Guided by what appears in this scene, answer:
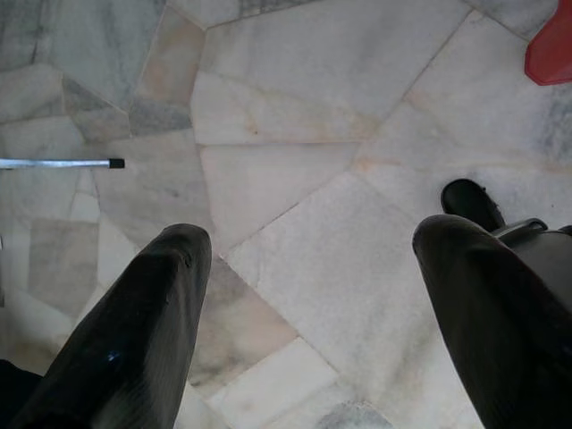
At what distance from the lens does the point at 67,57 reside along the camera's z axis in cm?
84.7

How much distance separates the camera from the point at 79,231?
90.4 cm

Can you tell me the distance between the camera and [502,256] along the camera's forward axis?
71mm

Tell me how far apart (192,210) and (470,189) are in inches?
21.02

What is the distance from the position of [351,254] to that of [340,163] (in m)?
0.168

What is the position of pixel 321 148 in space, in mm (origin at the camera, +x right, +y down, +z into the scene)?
(56, -122, 661)

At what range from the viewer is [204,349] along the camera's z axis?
80.6 cm

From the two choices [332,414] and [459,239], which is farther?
[332,414]

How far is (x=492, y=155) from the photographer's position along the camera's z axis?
579 millimetres

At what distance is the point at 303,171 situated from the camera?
677 millimetres

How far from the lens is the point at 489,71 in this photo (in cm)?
56.7

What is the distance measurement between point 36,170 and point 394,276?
920 mm

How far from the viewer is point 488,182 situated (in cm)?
58.5

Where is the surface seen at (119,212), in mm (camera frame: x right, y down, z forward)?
(-404, -8, 848)

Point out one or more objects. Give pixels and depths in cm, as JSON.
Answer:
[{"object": "marble floor", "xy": [294, 107], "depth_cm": 66.8}]

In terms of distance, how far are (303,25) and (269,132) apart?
0.198 m

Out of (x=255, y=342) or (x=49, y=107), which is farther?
(x=49, y=107)

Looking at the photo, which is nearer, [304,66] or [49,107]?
[304,66]
